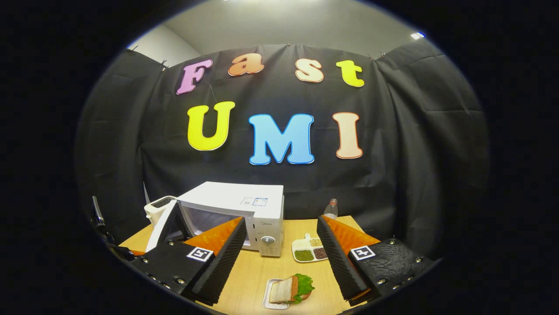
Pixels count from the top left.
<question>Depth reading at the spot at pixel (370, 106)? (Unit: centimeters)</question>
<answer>Maybe 67.1 cm.</answer>
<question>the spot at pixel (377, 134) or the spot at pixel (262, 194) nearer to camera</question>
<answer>The spot at pixel (262, 194) is nearer.</answer>
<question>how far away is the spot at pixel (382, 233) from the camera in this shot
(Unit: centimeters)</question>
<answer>Its depth is about 66.5 cm.</answer>
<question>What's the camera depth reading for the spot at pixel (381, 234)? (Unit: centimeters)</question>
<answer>Its depth is about 66.7 cm.</answer>
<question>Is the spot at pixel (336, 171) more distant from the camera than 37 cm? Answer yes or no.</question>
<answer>Yes</answer>
